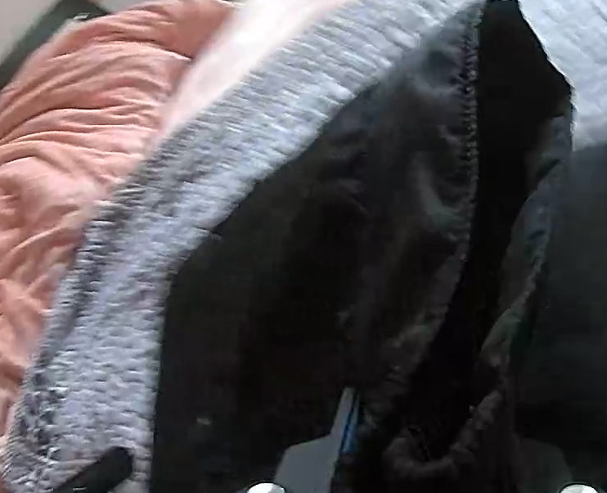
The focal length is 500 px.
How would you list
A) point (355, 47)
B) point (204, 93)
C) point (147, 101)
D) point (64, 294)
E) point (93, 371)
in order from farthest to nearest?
1. point (147, 101)
2. point (204, 93)
3. point (64, 294)
4. point (93, 371)
5. point (355, 47)

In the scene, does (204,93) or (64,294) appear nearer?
(64,294)

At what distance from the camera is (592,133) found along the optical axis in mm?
253

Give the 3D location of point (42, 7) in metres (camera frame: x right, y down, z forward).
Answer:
(-1.164, -0.998, 1.763)

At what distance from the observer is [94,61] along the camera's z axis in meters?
1.18

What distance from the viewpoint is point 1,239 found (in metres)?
0.84

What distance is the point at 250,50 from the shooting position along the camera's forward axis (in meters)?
0.95

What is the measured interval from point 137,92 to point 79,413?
839 mm

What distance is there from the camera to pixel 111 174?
0.98 m

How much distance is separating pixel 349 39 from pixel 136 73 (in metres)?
0.82

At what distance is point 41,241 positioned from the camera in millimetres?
825

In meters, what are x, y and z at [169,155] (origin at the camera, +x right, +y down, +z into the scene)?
(-0.242, -0.160, 0.868)

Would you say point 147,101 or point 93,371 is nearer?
point 93,371

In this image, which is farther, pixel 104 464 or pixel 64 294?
pixel 64 294

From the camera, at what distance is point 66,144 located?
101.6 centimetres

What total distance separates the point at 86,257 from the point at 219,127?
337mm

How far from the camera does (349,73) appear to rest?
0.53 meters

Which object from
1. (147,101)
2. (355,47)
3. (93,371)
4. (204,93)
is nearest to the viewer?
(355,47)

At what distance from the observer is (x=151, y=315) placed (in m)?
0.59

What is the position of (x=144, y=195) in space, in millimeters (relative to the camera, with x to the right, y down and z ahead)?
(-287, -91, 870)

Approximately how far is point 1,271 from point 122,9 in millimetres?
1732

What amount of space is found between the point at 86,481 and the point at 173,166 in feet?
2.14

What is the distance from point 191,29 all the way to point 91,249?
2.822 feet
